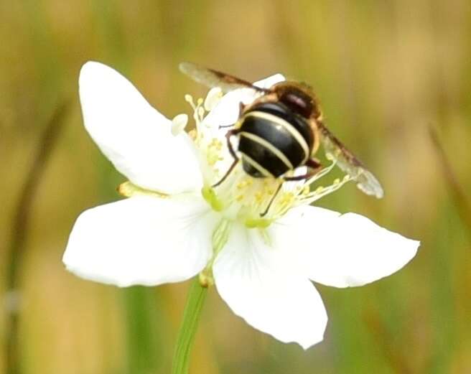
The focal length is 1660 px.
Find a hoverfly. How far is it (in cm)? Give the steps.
Location: (281, 131)
Edges: (179, 68), (382, 193)
Size in the image = √((382 − 179)² + (193 − 68)²) = 238 px
Actual size ≈ 1.6 cm
Distance from the camera = focal length × actual size ÷ size in the image = 1660 × 1.6 ÷ 238 = 11.2 cm
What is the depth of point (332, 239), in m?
0.122
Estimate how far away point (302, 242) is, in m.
0.122
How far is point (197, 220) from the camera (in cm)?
11.8
